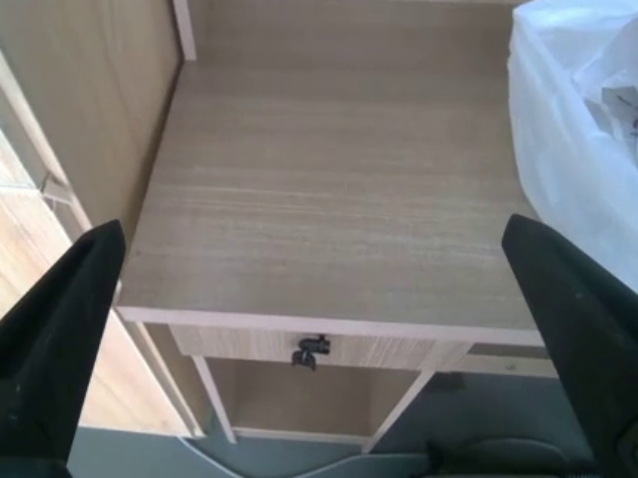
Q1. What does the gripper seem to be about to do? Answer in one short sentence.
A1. It seems to be reaching towards the desk, perhaps to open the drawer by its dark knob.

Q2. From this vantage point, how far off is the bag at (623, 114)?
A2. 55.8 centimetres.

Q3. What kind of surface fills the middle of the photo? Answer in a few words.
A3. A light brown wood-grain desktop

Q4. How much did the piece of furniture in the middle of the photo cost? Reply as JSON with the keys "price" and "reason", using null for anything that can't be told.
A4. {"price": null, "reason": "The photo doesn't show what the furniture cost."}

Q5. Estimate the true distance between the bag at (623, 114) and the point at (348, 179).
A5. 31.1 centimetres.

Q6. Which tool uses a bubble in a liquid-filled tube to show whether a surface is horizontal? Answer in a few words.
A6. A spirit level

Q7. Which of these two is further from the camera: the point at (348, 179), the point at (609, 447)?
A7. The point at (348, 179).

